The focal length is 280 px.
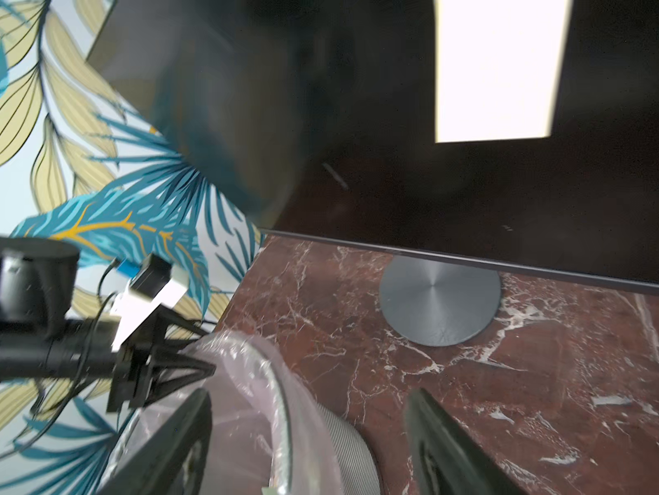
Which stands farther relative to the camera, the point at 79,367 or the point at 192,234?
the point at 192,234

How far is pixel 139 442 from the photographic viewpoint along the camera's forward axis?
0.981 feet

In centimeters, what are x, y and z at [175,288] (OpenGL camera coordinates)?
(-15.6, -3.8, -26.6)

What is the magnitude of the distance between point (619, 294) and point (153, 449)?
53.5 centimetres

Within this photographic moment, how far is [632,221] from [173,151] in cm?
81.2

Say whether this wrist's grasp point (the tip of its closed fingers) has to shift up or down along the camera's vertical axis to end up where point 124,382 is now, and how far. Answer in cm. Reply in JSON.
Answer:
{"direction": "down", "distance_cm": 7.5}

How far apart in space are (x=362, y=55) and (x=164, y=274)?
244 millimetres

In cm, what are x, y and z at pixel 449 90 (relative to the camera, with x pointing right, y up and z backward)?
(6.5, 8.1, -15.9)

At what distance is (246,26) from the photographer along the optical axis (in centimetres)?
19.9

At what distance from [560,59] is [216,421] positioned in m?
0.441

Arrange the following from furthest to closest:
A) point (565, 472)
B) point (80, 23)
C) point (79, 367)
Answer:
point (80, 23), point (565, 472), point (79, 367)

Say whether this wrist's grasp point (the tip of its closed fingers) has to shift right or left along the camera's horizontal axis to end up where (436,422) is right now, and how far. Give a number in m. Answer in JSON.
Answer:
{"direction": "right", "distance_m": 0.036}

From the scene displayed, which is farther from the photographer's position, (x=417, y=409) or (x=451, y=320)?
(x=451, y=320)

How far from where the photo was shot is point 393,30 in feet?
0.535

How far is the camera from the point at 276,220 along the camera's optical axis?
485 millimetres

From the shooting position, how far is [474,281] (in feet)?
1.571

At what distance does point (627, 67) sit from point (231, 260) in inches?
33.28

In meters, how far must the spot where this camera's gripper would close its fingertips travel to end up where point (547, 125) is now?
0.157

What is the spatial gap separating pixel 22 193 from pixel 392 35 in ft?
2.260

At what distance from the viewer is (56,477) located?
54.5 centimetres

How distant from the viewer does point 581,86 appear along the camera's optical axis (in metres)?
0.151

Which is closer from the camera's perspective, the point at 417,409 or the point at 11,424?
the point at 417,409

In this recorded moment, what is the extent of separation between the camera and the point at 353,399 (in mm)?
475

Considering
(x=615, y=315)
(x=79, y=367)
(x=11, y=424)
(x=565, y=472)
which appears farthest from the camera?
(x=11, y=424)

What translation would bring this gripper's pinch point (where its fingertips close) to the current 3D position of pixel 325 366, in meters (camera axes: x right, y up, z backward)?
(-0.003, -0.161, -0.438)

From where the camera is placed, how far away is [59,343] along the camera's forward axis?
0.246 meters

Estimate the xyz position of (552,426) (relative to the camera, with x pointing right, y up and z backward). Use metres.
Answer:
(0.263, -0.198, -0.356)
